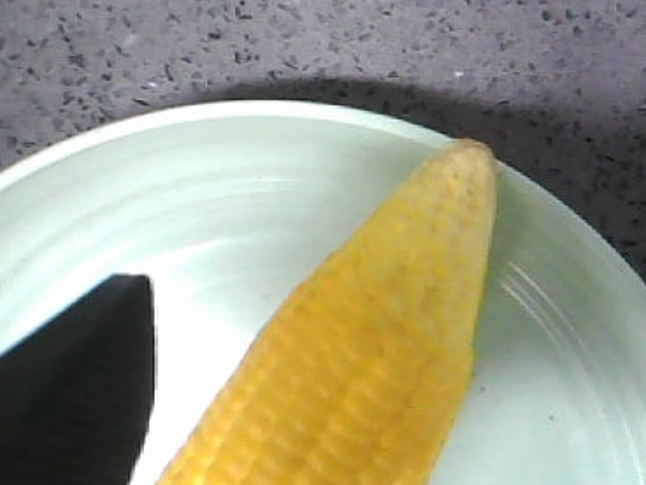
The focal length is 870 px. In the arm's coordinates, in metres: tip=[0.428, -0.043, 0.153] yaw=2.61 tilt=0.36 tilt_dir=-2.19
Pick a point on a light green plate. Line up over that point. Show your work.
Light green plate: at (220, 202)
Going straight down, the gripper lands at: (411, 304)
Gap right in the picture ≈ -0.039 m
Gap up in the picture ≈ 0.013 m
Picture right, in the arm's axes = (cos(yaw), sin(yaw)) = (cos(2.61), sin(2.61)) = (-0.862, 0.507)
Picture up, in the arm's axes = (-sin(yaw), cos(yaw)) = (-0.507, -0.862)
Move = gap right * picture right + gap up * picture up = -0.039 * (-0.862, 0.507) + 0.013 * (-0.507, -0.862) = (0.027, -0.031) m
Target = tip + move = (0.428, -0.043) + (0.027, -0.031) = (0.455, -0.074) m
Distance to move = sqrt(0.027^2 + (-0.031)^2) = 0.041 m
Lined up before moving (within 0.02 m)? 0.041 >= 0.02, so no
